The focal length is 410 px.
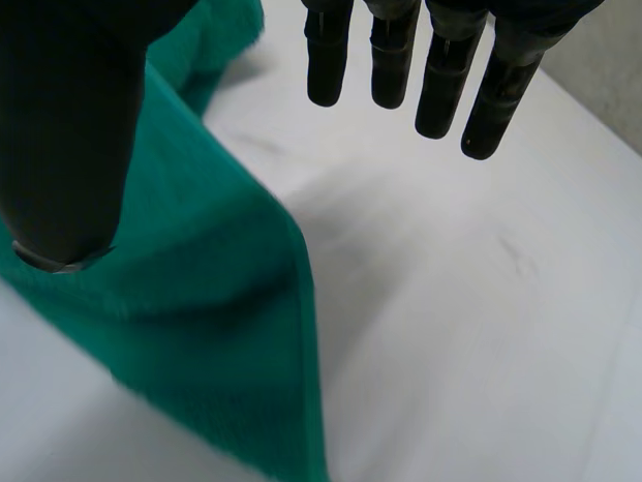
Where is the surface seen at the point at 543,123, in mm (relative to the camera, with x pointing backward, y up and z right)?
(-485, 140, 264)

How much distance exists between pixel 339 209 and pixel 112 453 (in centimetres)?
18.5

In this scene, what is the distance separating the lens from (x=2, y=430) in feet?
0.496

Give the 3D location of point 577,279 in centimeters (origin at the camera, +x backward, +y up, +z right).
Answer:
(-34.4, -3.3, 21.5)

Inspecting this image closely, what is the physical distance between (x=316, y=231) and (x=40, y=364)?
15.8cm

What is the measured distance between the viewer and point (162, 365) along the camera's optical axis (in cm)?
18.3

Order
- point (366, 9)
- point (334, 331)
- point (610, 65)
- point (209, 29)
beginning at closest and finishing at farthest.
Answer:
point (334, 331), point (209, 29), point (366, 9), point (610, 65)

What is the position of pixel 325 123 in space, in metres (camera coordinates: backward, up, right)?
(-0.319, 0.092, 0.003)

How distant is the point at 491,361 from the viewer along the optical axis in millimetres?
262

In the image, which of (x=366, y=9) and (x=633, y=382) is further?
(x=366, y=9)

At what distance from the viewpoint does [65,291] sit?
183 mm

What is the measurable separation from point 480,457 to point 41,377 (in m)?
0.220

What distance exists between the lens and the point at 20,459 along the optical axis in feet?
0.490

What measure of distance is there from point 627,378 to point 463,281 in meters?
0.148

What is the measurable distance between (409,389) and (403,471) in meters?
0.041

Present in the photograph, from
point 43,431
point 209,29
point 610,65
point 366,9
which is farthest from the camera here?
point 610,65

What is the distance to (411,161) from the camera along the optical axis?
33.8 centimetres

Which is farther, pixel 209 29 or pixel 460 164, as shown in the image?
pixel 460 164

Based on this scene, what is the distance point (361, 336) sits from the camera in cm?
23.4

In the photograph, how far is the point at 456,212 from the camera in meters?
0.326

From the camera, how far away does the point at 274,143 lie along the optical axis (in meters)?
0.286

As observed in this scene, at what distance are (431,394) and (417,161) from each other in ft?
0.617
